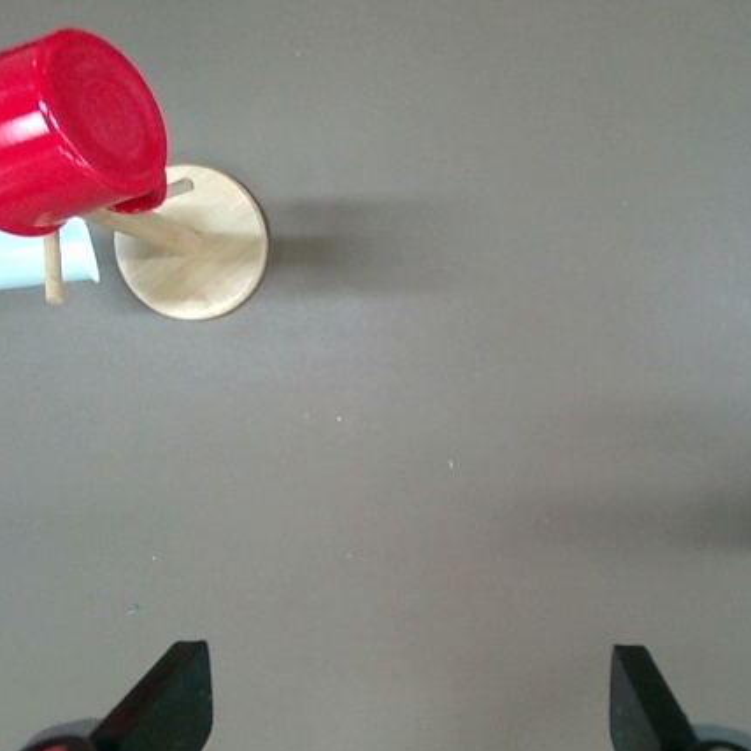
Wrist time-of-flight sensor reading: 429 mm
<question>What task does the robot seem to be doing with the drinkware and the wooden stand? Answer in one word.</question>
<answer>Hanging</answer>
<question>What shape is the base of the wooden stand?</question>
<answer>The base of the wooden stand is round, like a disc.</answer>
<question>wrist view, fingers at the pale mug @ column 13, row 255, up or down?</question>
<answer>Up.</answer>
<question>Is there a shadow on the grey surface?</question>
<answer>Yes, there are shadows on the grey surface.</answer>
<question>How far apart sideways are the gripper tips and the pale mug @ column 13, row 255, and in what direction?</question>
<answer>9.9 inches left.</answer>
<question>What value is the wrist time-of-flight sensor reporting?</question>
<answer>The wrist time-of-flight sensor is reporting 429 mm.</answer>
